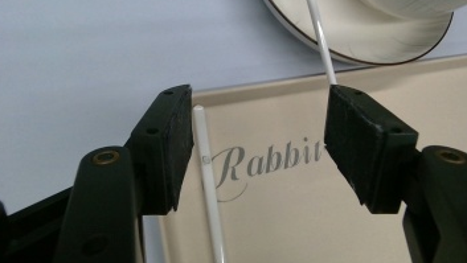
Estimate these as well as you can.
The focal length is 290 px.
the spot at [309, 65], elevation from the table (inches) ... 0.0
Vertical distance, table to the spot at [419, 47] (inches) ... 1.3
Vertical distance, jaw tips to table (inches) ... 3.2
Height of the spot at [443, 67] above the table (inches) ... 0.6
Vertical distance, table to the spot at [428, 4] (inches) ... 2.5
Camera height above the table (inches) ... 7.3
